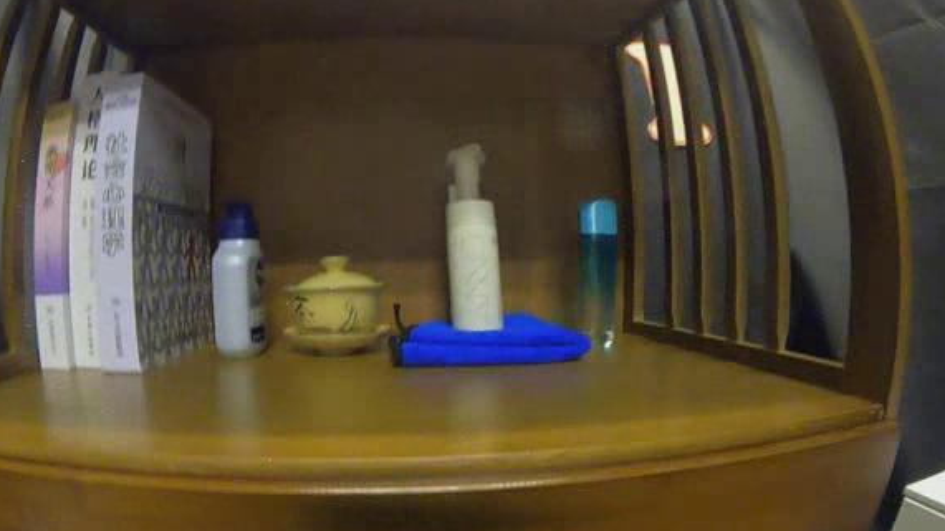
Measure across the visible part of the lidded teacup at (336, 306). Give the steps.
Physical span ≈ 7.0 cm
Edges: (292, 306), (381, 306)
Span in pixels = 381 − 292 = 89 px
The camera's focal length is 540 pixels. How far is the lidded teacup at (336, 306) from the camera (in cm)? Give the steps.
Depth = focal length × physical span ÷ span in pixels = 540 × 7.0 ÷ 89 = 42.5 cm
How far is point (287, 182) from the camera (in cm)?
50.8
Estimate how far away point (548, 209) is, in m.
0.53
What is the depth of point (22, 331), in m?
0.34
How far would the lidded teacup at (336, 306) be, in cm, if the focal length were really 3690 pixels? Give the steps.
Depth = focal length × physical span ÷ span in pixels = 3690 × 7.0 ÷ 89 = 290.2 cm
